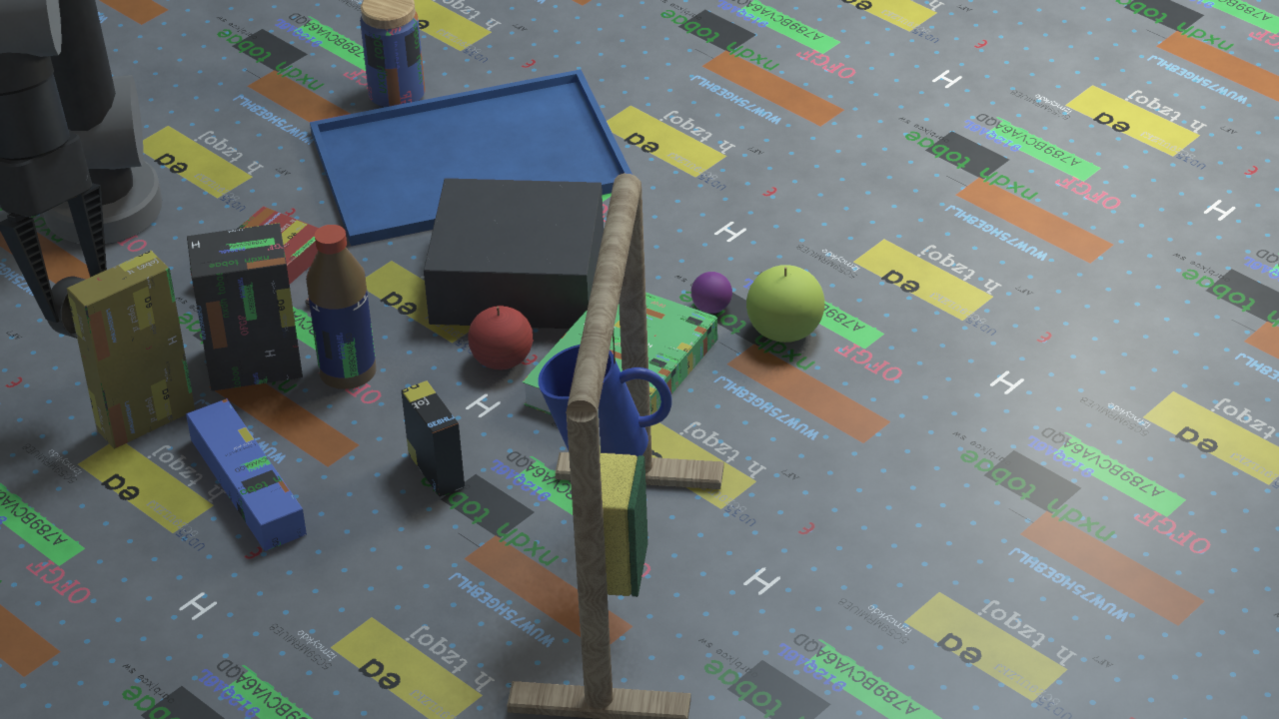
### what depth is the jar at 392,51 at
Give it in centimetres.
313 cm

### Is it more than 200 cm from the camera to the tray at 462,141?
yes

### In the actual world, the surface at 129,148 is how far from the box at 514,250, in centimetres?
43 cm

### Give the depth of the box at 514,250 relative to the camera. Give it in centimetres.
288 cm

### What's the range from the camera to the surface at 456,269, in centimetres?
286 cm

